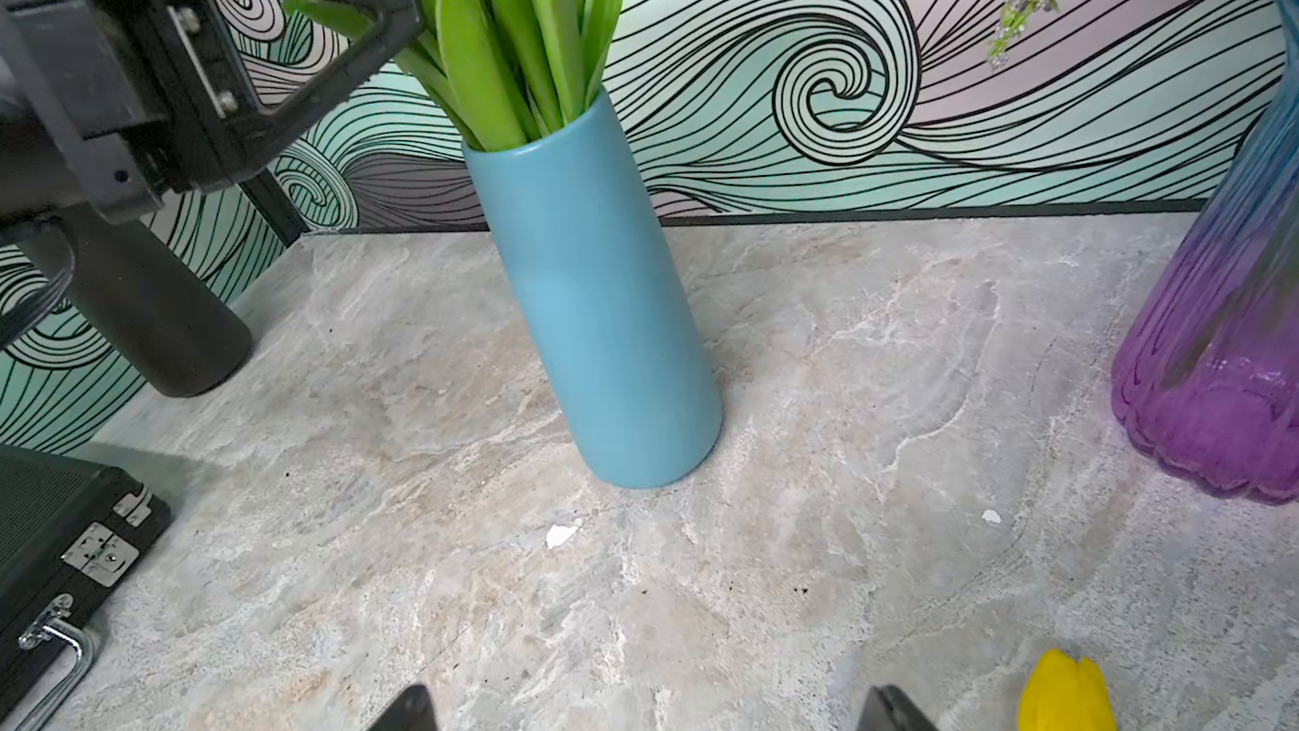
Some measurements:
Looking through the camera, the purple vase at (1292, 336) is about 25 cm away.
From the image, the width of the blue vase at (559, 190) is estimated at 8 cm.
